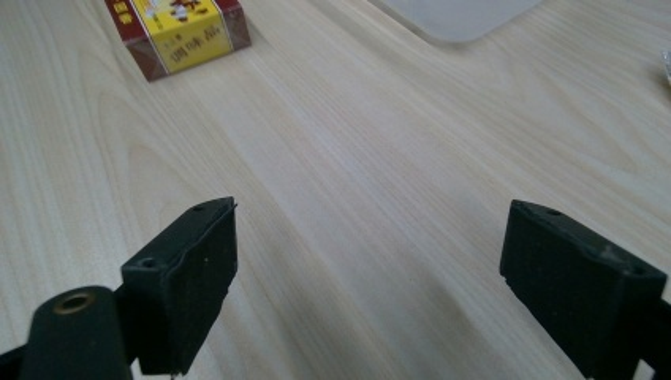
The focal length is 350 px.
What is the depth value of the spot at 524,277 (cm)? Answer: The spot at 524,277 sits about 8.4 cm away.
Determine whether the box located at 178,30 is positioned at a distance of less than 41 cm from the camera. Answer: yes
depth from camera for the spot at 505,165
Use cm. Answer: Roughly 14.9 cm.
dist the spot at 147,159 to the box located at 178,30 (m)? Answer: About 0.065 m, straight-line.
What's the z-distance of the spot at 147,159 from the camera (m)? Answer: About 0.153 m.
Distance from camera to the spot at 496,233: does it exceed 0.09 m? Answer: yes
